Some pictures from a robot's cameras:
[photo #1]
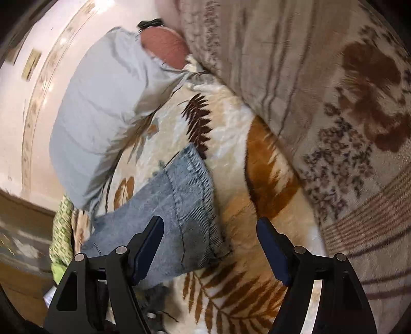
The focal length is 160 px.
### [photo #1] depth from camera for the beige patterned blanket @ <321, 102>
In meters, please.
0.073

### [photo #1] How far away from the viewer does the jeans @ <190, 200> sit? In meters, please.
0.211

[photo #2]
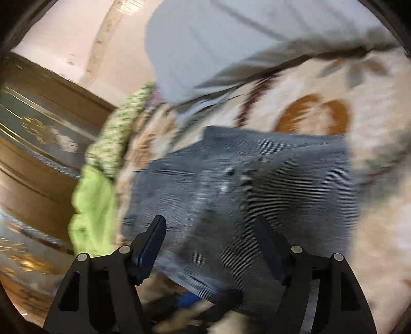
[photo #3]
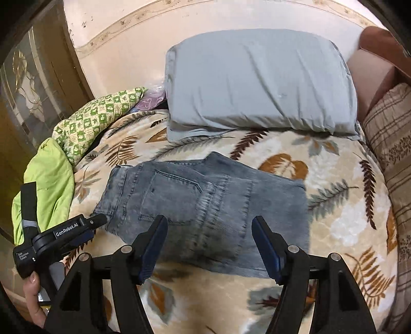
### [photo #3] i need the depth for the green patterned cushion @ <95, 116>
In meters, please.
0.475

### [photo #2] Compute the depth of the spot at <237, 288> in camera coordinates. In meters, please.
0.130

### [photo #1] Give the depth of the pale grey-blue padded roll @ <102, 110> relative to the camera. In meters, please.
0.331

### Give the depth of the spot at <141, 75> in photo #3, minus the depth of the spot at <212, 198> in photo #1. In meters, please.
0.568

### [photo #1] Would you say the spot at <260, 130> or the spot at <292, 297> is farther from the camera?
spot at <260, 130>

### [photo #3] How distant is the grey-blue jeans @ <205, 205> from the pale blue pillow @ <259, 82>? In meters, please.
0.337

